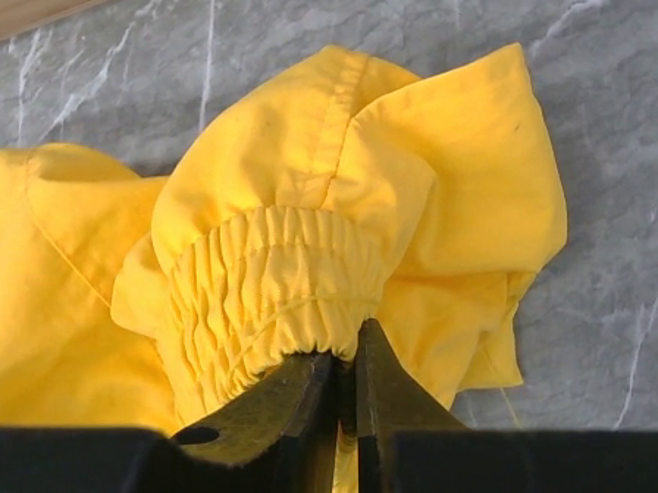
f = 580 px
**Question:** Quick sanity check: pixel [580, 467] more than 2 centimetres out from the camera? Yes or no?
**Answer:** Yes.

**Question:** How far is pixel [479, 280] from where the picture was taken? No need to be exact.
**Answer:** 23 centimetres.

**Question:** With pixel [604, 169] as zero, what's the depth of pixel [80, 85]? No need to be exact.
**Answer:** 6 centimetres.

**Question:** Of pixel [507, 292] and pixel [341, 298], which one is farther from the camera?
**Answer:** Pixel [507, 292].

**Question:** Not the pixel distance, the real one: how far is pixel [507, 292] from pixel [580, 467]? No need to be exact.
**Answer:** 22 centimetres.

